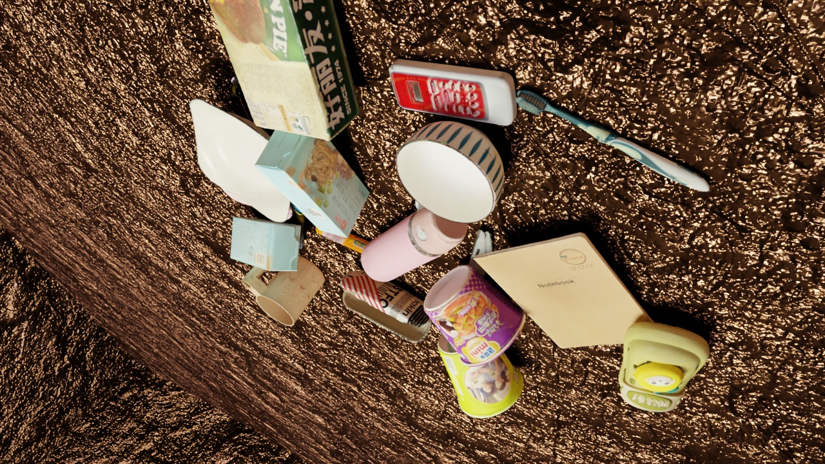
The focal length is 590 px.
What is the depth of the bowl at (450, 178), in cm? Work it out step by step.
Opposite edges: (397, 172), (504, 172)
Physical size ~ 11.4 cm
Size in the image = 504 - 397 = 107 px
Depth = focal length * physical size / size in the image = 590 * 11.4 / 107 = 62.9 cm
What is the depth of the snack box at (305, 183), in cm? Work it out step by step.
Opposite edges: (272, 133), (357, 217)
Physical size ~ 15.1 cm
Size in the image = sqrt((357 - 272)**2 + (217 - 133)**2) = 120 px
Depth = focal length * physical size / size in the image = 590 * 15.1 / 120 = 74.2 cm
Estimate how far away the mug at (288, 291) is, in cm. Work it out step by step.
Opposite edges: (307, 259), (267, 314)
Physical size ~ 12.5 cm
Size in the image = sqrt((307 - 267)**2 + (314 - 259)**2) = 68 px
Depth = focal length * physical size / size in the image = 590 * 12.5 / 68 = 108.5 cm
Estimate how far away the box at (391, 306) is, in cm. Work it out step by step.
Opposite edges: (340, 280), (430, 327)
Physical size ~ 16.7 cm
Size in the image = sqrt((430 - 340)**2 + (327 - 280)**2) = 102 px
Depth = focal length * physical size / size in the image = 590 * 16.7 / 102 = 96.6 cm
